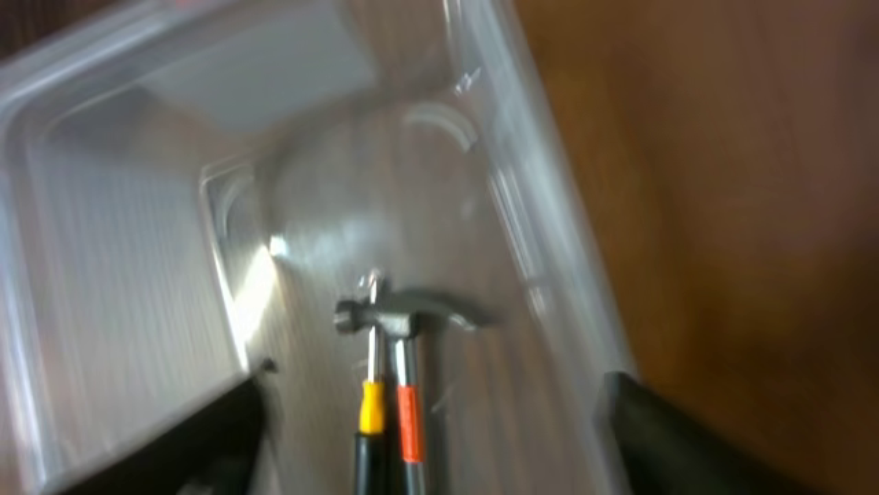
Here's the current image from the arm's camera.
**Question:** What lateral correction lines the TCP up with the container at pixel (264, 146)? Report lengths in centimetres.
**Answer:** Approximately 9.2cm left.

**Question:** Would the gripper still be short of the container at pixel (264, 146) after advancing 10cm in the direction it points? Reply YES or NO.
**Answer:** YES

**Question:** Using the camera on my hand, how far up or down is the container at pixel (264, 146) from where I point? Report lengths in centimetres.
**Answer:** Looks like 2.1cm up.

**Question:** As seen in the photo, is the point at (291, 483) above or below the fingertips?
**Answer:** The point at (291, 483) appears below the fingertips in the photo.

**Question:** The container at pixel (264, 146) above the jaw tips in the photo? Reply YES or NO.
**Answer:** YES.

